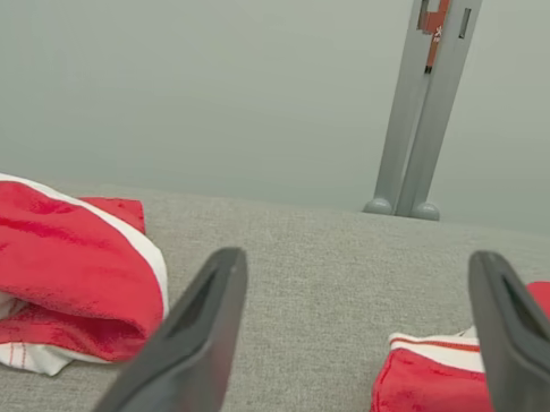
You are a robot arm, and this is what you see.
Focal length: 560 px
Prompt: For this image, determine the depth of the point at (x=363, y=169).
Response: 73.6 centimetres

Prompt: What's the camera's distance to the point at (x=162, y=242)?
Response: 35.5 centimetres

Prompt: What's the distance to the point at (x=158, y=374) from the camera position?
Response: 7.5 centimetres

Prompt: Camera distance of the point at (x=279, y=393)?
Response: 24.6 centimetres

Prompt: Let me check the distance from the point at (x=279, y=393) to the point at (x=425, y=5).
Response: 53.7 centimetres

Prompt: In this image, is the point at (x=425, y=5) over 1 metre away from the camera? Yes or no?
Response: no

